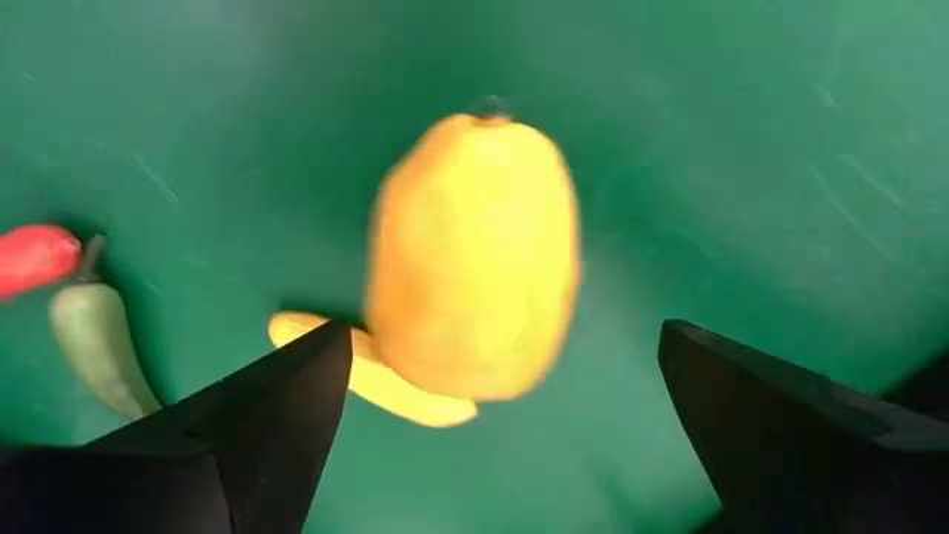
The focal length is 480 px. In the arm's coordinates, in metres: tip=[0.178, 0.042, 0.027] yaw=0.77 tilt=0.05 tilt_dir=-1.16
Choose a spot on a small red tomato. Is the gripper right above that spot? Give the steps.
Small red tomato: pixel (40, 251)
Where the gripper would land: (517, 338)
Gap right in the picture ≈ -0.122 m
Gap up in the picture ≈ 0.015 m
Picture right, in the arm's axes = (cos(yaw), sin(yaw)) = (cos(0.77), sin(0.77)) = (0.718, 0.696)
Picture up, in the arm's axes = (-sin(yaw), cos(yaw)) = (-0.696, 0.718)
Move = gap right · picture right + gap up · picture up = -0.122 · (0.718, 0.696) + 0.015 · (-0.696, 0.718) = (-0.098, -0.074) m
Target = tip + move = (0.178, 0.042) + (-0.098, -0.074) = (0.080, -0.032) m
Length of the move = √((-0.098)² + (-0.074)²) = 0.123 m
Lined up (within 0.02 m)? 0.123 ≥ 0.02, so no
